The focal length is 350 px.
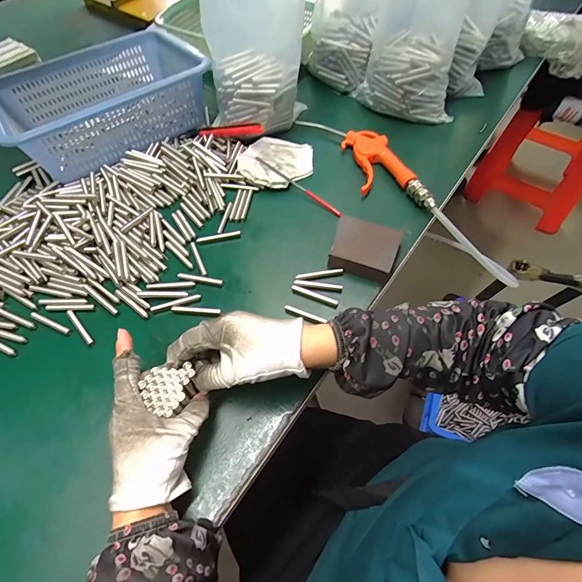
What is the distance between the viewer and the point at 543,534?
0.571ft

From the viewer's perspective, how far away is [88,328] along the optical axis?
1.326ft

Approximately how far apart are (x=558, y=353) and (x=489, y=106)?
56.6 cm

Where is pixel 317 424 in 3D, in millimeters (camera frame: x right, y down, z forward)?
(42, 209, 548)

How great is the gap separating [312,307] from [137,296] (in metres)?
0.210

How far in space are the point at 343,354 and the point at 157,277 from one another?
26.3 centimetres

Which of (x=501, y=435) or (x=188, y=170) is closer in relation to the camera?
(x=501, y=435)

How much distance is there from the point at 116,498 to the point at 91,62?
0.703 meters

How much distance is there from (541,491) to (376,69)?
0.603 m

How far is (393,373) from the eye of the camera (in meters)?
0.309

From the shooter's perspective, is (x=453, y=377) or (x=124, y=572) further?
(x=453, y=377)

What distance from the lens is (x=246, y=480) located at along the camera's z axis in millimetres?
317

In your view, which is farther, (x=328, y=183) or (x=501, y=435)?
(x=328, y=183)

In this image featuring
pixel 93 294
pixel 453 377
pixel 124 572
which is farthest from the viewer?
pixel 93 294

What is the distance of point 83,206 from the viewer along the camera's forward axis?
18.82 inches

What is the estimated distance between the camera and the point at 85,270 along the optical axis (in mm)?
439

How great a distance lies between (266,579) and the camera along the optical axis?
0.450m

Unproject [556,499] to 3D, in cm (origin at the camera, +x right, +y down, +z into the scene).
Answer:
(13.1, 10.2, 17.2)

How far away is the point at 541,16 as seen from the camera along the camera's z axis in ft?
2.433

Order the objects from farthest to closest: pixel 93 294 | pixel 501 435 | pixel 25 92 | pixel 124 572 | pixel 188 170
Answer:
pixel 25 92
pixel 188 170
pixel 93 294
pixel 501 435
pixel 124 572

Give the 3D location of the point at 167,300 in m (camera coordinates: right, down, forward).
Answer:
(-0.147, 0.012, 0.417)

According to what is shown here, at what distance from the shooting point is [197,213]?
49.5 centimetres

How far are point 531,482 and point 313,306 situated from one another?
0.862 feet
